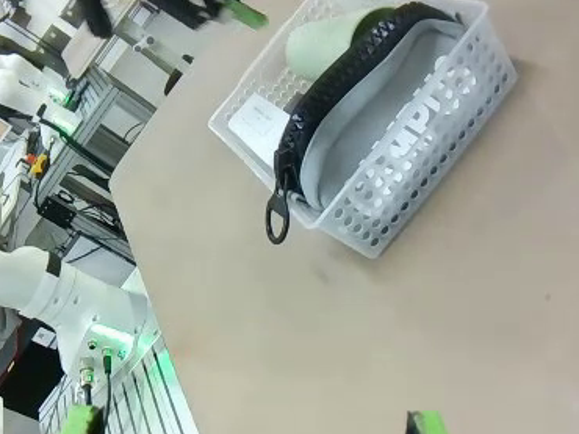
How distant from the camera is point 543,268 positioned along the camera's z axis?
33.4 centimetres

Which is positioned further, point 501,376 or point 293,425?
point 293,425

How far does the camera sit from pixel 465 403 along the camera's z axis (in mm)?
333

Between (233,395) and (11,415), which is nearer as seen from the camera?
(233,395)

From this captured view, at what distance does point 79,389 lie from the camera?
93.0 centimetres

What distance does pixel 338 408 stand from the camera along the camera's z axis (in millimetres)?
416

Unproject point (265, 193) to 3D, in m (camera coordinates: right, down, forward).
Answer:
(-0.028, -0.028, 0.682)

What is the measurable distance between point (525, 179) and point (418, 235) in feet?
0.323

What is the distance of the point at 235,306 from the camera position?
0.615 metres

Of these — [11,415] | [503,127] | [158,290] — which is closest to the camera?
[503,127]

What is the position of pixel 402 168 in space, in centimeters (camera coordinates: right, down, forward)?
(8.4, -3.6, 41.6)

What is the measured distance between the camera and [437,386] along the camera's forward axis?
0.357 m

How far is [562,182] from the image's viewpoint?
35.1 centimetres

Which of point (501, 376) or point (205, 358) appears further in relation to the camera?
point (205, 358)

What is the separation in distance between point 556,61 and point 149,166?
2.545 ft

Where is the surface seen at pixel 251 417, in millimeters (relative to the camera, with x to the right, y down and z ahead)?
(-31, 179, 490)

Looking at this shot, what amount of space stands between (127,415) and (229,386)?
0.443m

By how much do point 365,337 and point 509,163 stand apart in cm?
17.0

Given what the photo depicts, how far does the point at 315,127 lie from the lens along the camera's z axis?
0.422 meters

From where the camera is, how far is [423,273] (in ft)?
1.372

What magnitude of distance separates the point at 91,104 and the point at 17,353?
0.962m

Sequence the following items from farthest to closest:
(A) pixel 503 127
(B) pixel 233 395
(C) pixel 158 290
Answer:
(C) pixel 158 290 → (B) pixel 233 395 → (A) pixel 503 127

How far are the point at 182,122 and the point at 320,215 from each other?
25.35 inches
